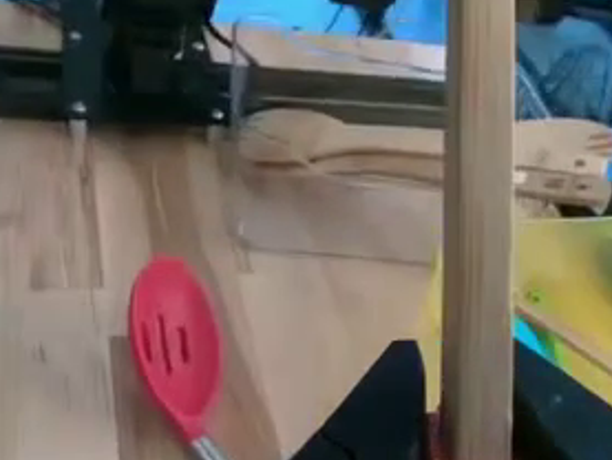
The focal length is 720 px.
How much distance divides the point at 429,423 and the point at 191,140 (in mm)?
547

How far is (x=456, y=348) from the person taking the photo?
3.21 inches

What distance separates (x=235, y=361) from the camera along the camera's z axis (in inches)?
18.11

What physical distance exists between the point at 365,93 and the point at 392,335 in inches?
11.89

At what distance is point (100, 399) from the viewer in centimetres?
42.2

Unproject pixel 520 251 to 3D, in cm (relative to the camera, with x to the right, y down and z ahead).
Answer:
(16.6, 1.6, 53.9)

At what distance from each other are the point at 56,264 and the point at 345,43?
1.421 ft

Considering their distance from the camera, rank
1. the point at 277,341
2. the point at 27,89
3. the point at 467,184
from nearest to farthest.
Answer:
the point at 467,184, the point at 277,341, the point at 27,89

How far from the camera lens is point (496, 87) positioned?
8.3 cm

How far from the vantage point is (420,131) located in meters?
0.56

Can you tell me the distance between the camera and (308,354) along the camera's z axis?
18.76 inches

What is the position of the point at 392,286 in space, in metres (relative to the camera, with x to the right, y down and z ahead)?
(0.066, 0.043, 0.540)

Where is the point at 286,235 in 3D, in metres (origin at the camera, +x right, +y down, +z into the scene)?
(-0.014, 0.004, 0.556)

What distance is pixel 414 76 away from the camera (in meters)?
0.77

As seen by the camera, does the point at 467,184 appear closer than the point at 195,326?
Yes

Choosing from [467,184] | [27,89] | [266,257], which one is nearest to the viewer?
[467,184]

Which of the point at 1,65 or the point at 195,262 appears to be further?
the point at 1,65

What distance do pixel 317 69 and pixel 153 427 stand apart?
425mm

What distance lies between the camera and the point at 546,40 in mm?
3052

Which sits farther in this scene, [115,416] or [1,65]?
[1,65]

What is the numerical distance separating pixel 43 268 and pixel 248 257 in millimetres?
136

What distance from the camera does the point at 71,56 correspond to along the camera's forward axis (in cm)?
62.2

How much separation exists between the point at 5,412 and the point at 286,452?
6.06 inches
